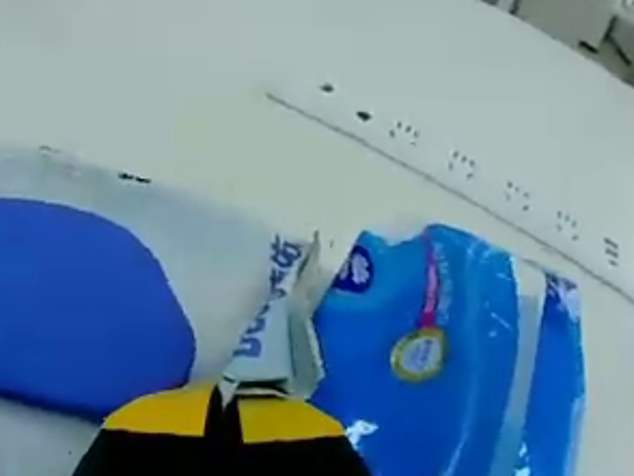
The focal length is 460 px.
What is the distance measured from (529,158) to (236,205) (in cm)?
24.4

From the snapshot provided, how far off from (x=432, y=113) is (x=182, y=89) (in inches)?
7.18

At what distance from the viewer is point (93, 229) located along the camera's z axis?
0.14 meters

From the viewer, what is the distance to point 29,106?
21.0 cm

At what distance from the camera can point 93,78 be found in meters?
0.24

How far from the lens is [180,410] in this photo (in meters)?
0.10

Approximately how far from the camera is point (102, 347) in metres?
0.12

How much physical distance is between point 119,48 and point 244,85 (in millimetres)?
95

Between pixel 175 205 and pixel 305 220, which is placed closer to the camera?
pixel 175 205

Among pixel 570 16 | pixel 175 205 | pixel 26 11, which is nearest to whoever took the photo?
pixel 175 205

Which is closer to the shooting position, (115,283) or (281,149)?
(115,283)

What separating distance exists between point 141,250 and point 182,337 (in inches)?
1.36

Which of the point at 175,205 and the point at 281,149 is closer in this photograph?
the point at 175,205

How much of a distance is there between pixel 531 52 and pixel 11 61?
2.071ft

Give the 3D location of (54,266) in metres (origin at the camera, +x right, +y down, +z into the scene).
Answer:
(-0.082, 0.011, 0.127)

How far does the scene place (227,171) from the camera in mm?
221

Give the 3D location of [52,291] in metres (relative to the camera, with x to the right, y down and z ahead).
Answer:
(-0.079, 0.018, 0.121)

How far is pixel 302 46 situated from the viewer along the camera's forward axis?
0.35 m

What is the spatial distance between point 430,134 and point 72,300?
25.3 centimetres

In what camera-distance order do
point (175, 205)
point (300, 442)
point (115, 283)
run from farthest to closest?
1. point (175, 205)
2. point (115, 283)
3. point (300, 442)

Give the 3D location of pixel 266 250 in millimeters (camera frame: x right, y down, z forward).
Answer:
(-18, 5, 164)

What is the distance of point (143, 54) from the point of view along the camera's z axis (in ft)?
0.91

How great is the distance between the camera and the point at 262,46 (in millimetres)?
328
